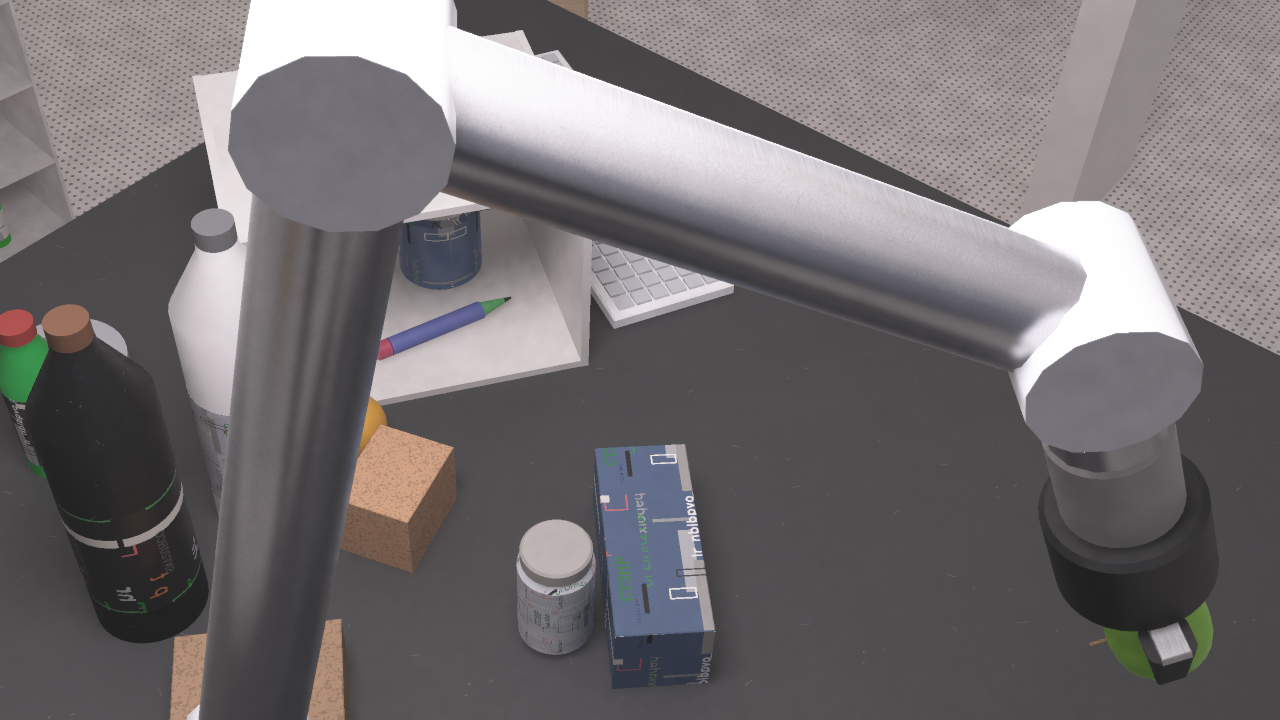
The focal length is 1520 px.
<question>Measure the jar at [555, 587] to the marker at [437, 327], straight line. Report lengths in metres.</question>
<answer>0.4 m</answer>
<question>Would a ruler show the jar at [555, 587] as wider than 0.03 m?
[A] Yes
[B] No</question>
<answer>A</answer>
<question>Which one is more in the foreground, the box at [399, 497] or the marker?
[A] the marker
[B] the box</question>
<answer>B</answer>
